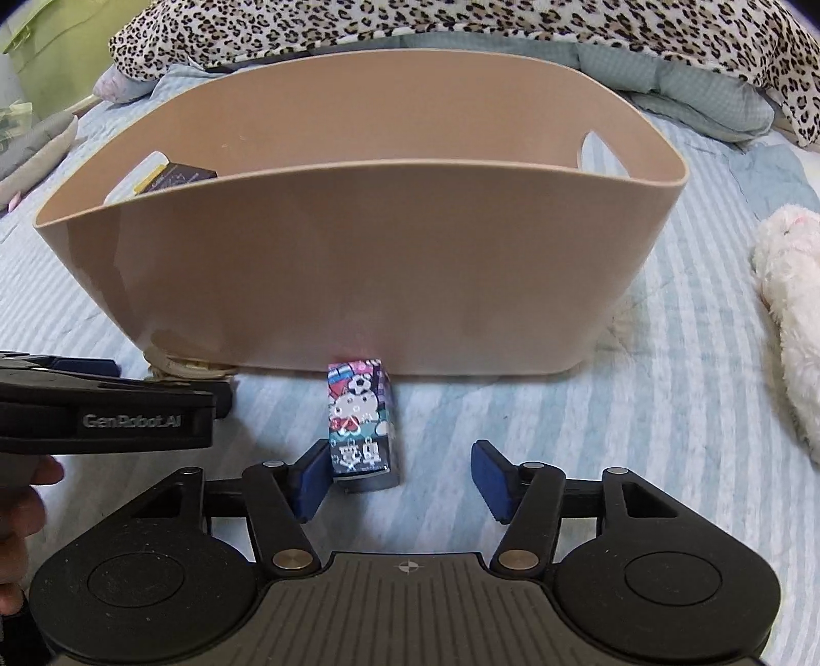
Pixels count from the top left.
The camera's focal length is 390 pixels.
Question: Estimate the actual length of the cartoon box at (361, 425). [inches] Roughly is fine. Spell it out.
Answer: Two inches

Question: how wide would u say the cartoon box at (361, 425) is
[inches] Roughly is fine. Spell it out.
Answer: One inch

Question: Determine the distance from the bin at (358, 286) to the cartoon box at (361, 425). [inches] Roughly is fine. Spell it out.
Answer: Two inches

Question: Which is the closer of the two, the bin at (358, 286) or the cartoon box at (361, 425)?
Answer: The bin

